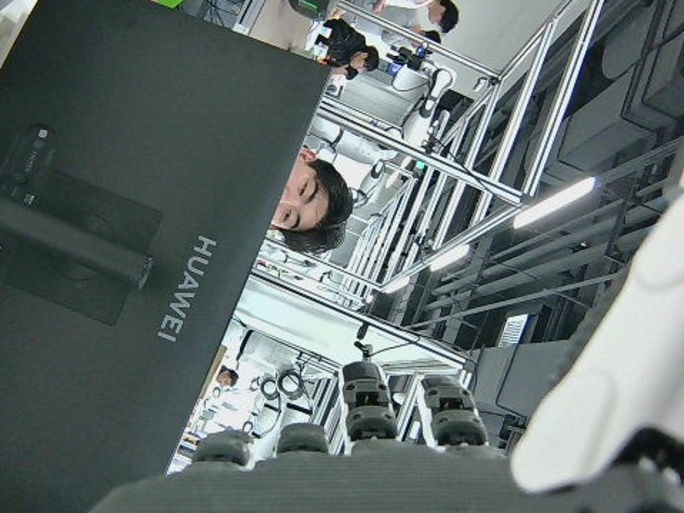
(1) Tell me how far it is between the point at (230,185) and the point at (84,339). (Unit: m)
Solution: Somewhere around 0.204 m.
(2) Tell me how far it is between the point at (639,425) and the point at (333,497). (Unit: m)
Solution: Somewhere around 0.045 m.
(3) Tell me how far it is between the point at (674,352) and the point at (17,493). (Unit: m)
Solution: Somewhere around 0.666 m.
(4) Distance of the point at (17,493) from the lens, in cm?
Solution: It's 61.2 cm away.
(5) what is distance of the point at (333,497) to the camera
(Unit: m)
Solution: Somewhere near 0.101 m.
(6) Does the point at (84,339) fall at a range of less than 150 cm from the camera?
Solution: yes
